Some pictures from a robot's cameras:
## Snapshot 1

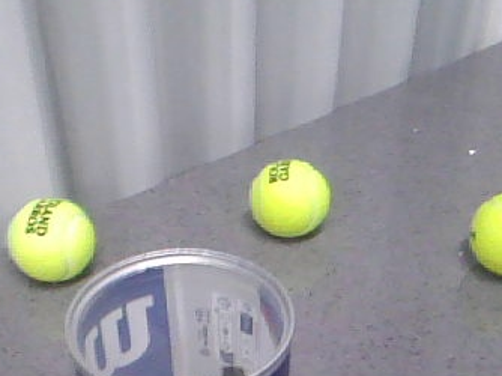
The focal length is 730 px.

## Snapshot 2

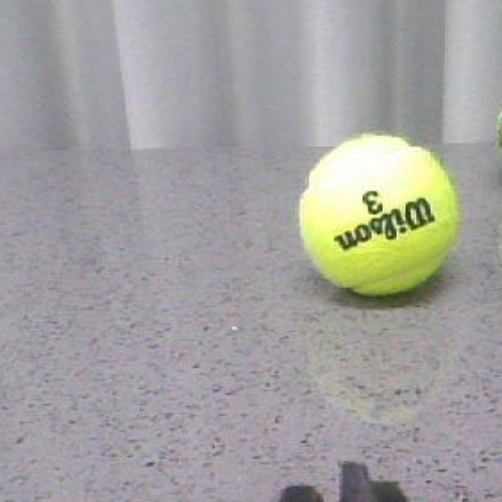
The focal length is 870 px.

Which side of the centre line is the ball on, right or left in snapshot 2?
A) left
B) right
B) right
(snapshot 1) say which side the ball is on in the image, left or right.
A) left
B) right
A) left
